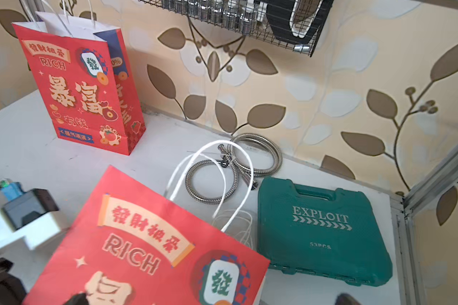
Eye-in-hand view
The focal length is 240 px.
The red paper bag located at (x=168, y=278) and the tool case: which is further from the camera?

tool case

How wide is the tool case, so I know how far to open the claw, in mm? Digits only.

255

